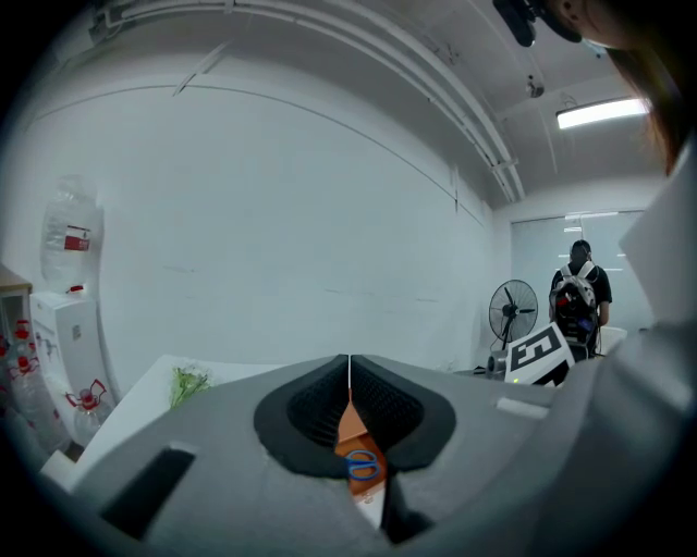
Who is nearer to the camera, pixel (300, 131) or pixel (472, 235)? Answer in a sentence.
That's pixel (300, 131).
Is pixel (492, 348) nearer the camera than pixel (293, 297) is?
No.
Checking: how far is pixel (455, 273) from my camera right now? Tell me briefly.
Somewhere near 146 centimeters.
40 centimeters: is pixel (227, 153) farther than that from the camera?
Yes.
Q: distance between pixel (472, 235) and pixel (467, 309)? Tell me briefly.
Best guess: 87 centimeters.
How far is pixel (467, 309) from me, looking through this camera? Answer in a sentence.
It's 162 centimeters away.
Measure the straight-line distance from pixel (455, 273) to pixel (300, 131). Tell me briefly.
Just about 171 centimeters.
